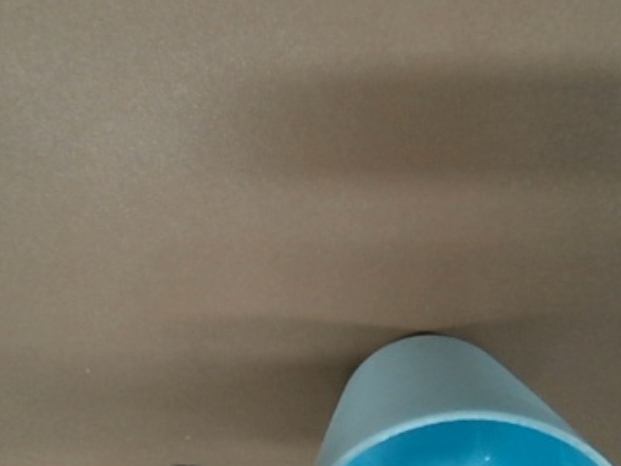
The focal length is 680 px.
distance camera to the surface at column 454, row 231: 20.8 cm.
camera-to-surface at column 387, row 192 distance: 20.7 cm.
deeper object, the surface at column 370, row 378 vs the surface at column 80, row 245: The surface at column 80, row 245.
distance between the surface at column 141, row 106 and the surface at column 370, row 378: 10.5 cm.
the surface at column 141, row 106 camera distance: 20.7 cm.
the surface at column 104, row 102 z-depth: 20.8 cm.
